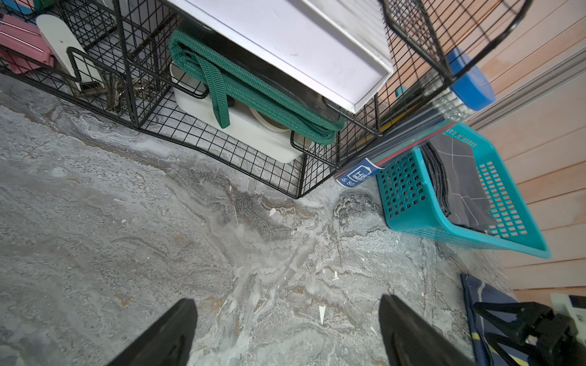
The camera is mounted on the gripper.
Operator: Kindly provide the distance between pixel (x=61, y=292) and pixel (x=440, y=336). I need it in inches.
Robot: I get 9.9 in.
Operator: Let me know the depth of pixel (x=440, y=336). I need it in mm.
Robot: Looks like 67 mm.
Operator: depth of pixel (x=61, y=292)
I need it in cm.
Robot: The camera is 16.3 cm from pixel (x=61, y=292).
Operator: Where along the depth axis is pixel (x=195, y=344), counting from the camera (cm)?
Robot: Its depth is about 18.6 cm.
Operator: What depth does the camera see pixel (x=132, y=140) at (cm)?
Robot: Somewhere near 23.2 cm.
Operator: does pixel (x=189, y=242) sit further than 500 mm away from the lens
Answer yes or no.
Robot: no
